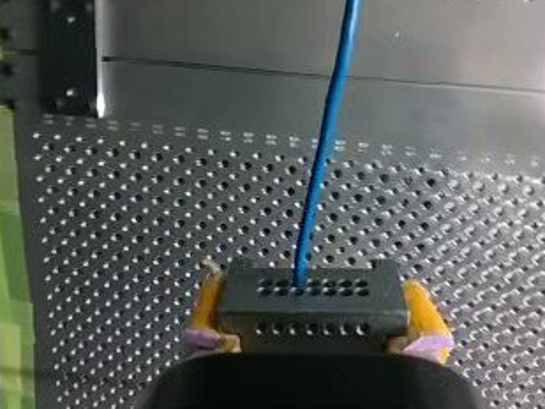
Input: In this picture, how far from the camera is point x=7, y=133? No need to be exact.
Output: 20 inches
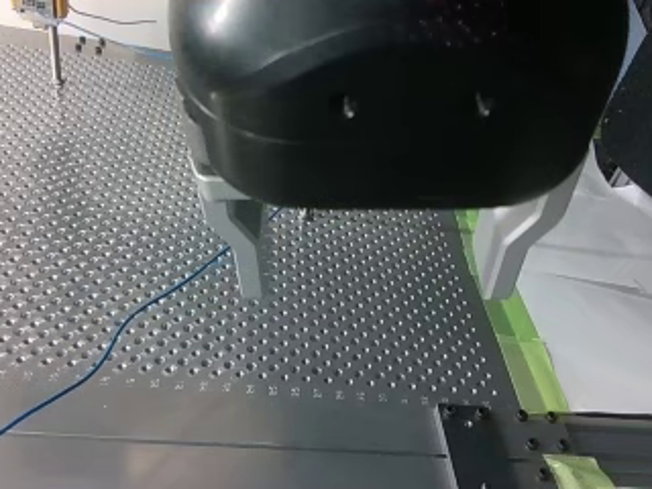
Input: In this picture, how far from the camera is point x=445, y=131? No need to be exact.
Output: 3 inches
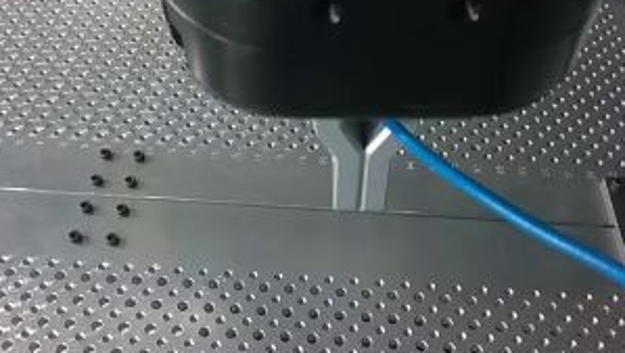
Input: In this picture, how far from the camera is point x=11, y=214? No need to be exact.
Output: 21 inches
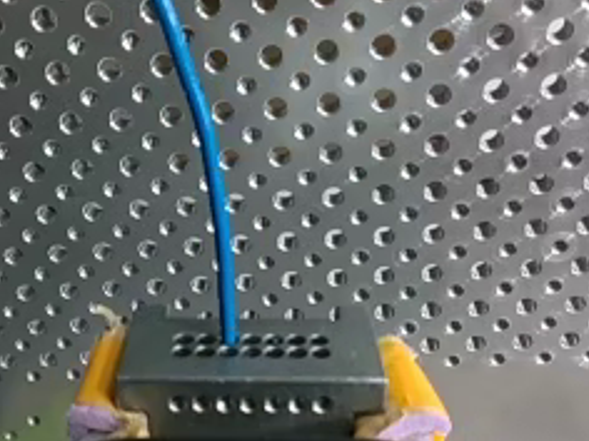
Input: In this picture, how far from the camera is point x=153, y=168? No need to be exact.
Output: 12 inches
